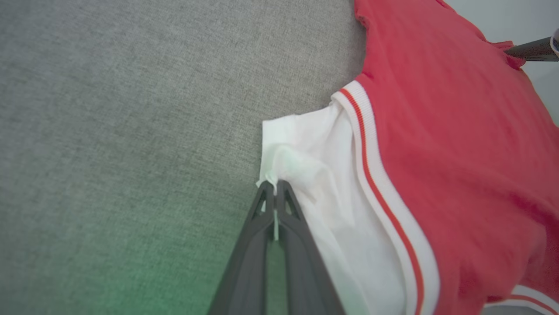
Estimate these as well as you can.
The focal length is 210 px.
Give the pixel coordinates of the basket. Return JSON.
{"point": null}
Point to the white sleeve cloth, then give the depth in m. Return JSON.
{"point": [305, 174], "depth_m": 0.104}
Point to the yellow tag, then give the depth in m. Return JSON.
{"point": null, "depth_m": null}
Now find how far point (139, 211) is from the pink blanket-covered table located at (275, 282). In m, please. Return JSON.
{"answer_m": null}
